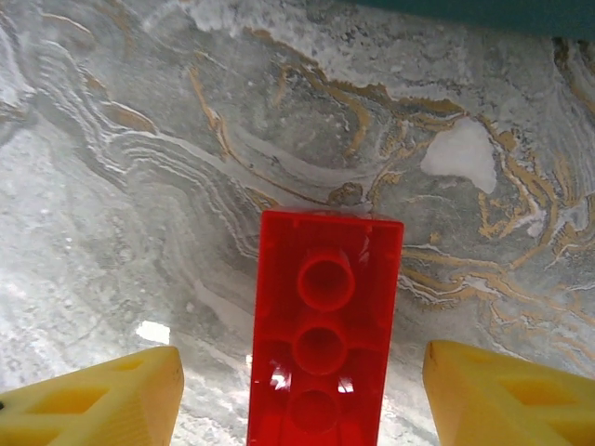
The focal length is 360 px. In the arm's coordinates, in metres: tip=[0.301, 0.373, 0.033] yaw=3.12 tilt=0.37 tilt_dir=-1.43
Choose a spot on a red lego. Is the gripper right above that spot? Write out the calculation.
Red lego: pixel (327, 264)
Spot straight below the gripper: (302, 360)
Offset right in the picture ≈ 0.006 m
Offset up in the picture ≈ 0.026 m
Picture right, in the arm's axes = (cos(yaw), sin(yaw)) = (cos(3.12), sin(3.12)) = (-1.000, 0.022)
Picture up, in the arm's axes = (-sin(yaw), cos(yaw)) = (-0.022, -1.000)
Move = offset right * picture right + offset up * picture up = 0.006 * (-1.000, 0.022) + 0.026 * (-0.022, -1.000) = (-0.007, -0.026) m
Target = tip + move = (0.301, 0.373) + (-0.007, -0.026) = (0.294, 0.347) m
Length of the move = sqrt((-0.007)^2 + (-0.026)^2) = 0.027 m
Lined up (within 0.02 m)? 0.027 >= 0.02, so no
